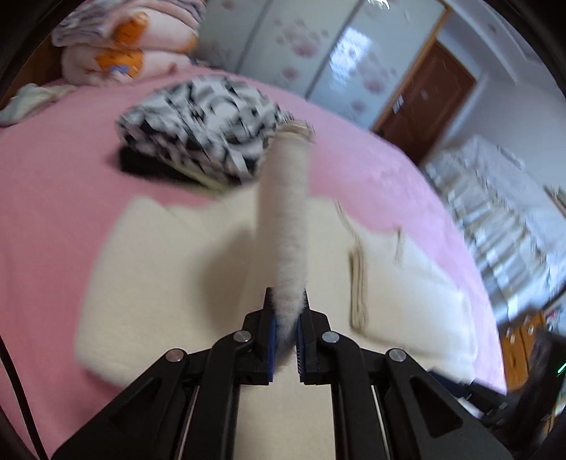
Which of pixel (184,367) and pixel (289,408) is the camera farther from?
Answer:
pixel (289,408)
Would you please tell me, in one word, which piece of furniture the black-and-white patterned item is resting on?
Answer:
Bed
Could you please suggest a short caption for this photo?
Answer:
Cream garment laid on a bed
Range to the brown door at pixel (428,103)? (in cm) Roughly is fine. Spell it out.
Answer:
one hundred eighty-one centimetres
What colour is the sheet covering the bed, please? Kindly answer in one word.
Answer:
Pink
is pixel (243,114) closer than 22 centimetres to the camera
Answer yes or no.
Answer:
no
